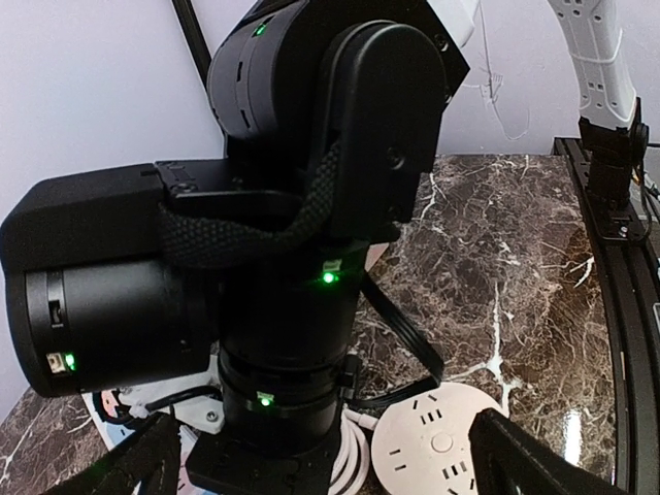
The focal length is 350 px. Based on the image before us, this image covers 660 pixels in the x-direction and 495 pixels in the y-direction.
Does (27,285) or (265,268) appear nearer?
(27,285)

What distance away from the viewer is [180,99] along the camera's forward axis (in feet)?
2.283

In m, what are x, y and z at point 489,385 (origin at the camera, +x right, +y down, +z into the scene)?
(0.140, 0.114, 0.257)

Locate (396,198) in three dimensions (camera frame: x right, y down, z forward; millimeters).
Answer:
(20, -14, 94)

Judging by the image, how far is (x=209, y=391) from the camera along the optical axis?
156 mm

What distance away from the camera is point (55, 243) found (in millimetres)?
73

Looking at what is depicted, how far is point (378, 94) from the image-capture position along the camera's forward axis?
7.8 centimetres

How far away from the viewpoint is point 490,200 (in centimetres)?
45.2

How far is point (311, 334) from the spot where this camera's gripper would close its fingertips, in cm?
3.6

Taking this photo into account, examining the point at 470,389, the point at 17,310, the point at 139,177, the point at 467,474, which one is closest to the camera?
the point at 17,310

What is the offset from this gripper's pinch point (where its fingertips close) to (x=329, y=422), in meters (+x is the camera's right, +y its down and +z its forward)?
(0.001, 0.027, 0.059)

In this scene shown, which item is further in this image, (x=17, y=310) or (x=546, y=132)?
(x=546, y=132)

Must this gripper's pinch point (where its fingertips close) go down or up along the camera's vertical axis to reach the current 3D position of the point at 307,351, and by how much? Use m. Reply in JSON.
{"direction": "up", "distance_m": 0.018}

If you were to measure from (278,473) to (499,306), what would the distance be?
0.879ft

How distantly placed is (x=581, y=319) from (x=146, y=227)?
1.158 ft

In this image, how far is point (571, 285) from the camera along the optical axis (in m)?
0.302

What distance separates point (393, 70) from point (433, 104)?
0.63 inches

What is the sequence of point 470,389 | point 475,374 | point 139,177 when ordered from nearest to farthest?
1. point 139,177
2. point 470,389
3. point 475,374

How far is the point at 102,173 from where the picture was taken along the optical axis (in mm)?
98

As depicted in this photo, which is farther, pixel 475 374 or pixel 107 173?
pixel 475 374

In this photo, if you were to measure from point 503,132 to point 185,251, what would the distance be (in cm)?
67.1

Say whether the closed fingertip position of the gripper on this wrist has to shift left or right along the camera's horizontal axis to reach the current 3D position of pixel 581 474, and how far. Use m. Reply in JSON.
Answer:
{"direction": "right", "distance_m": 0.053}

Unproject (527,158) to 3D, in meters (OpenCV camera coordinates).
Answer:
(0.348, -0.152, 0.515)

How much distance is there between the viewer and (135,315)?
0.276 feet

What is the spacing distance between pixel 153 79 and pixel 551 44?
2.519ft

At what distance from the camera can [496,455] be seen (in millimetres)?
75
